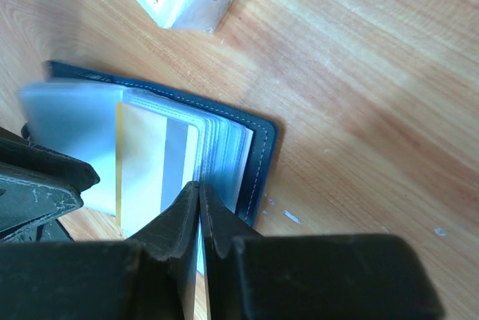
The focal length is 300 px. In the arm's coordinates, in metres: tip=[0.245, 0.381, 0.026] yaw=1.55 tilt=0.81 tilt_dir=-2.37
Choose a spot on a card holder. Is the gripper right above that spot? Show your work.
Card holder: pixel (62, 71)
Going straight down, the gripper lands at: (207, 179)
Gap right in the picture: about -0.125 m
Gap up in the picture: about 0.052 m
Picture right, in the arm's axes = (cos(yaw), sin(yaw)) = (cos(1.55), sin(1.55)) = (0.021, 1.000)
Picture up, in the arm's axes = (-sin(yaw), cos(yaw)) = (-1.000, 0.021)
Move = gap right * picture right + gap up * picture up = -0.125 * (0.021, 1.000) + 0.052 * (-1.000, 0.021) = (-0.055, -0.124) m
Goal = tip + move = (0.245, 0.381) + (-0.055, -0.124) = (0.190, 0.257) m
Distance to move = sqrt((-0.055)^2 + (-0.124)^2) = 0.136 m
Lined up (within 0.02 m)? 0.136 >= 0.02, so no
